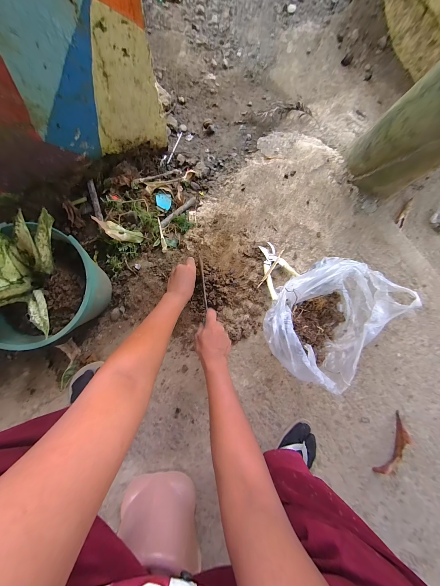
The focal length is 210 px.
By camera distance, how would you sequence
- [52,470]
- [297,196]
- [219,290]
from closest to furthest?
[52,470] → [219,290] → [297,196]

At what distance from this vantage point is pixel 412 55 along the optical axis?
0.74 meters

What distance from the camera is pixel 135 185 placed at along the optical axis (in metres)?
0.59

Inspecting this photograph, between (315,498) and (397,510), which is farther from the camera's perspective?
(397,510)

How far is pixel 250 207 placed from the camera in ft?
2.05

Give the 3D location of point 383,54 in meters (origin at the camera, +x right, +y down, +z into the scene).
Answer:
(0.597, -0.875, 0.766)

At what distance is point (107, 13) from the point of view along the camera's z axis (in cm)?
33.4

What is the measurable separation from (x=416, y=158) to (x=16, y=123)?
0.86 meters

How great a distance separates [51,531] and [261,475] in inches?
9.04

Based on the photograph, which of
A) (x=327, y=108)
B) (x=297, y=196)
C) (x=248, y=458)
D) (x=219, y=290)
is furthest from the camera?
(x=327, y=108)

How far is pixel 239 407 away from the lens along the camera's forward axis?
352mm

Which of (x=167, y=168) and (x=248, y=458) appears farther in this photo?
(x=167, y=168)

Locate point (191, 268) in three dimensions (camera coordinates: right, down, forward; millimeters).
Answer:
(-65, -56, 476)

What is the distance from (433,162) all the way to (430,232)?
0.44m

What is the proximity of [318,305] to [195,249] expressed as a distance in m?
0.37

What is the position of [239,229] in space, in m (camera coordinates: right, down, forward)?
(0.057, -0.187, 0.610)

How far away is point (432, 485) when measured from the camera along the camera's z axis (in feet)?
1.86

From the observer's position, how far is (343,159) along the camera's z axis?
0.66m

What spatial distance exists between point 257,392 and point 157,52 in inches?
43.31

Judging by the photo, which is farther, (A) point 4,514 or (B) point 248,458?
(B) point 248,458

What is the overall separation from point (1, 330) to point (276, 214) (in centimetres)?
70.0

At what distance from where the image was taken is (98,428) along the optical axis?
20.0cm

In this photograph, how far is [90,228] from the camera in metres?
0.57
